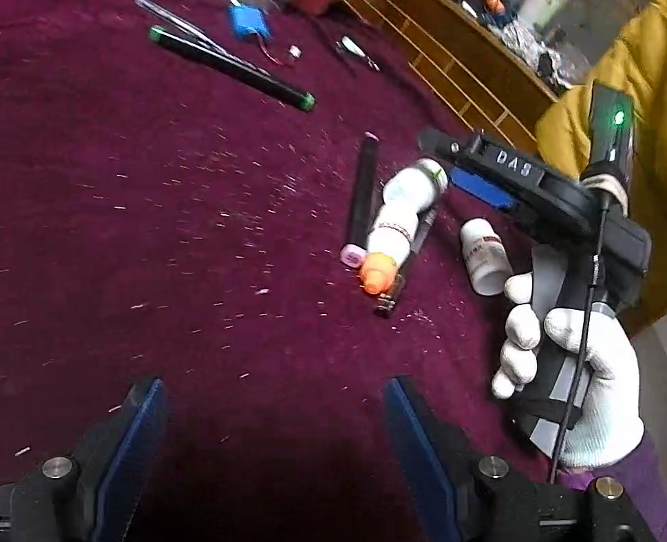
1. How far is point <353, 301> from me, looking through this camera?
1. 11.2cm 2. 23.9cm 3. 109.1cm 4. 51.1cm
2
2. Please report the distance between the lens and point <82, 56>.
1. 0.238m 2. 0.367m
1
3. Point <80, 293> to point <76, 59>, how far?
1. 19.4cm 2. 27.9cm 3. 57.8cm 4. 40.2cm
1
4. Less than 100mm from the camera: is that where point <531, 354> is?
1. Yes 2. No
2
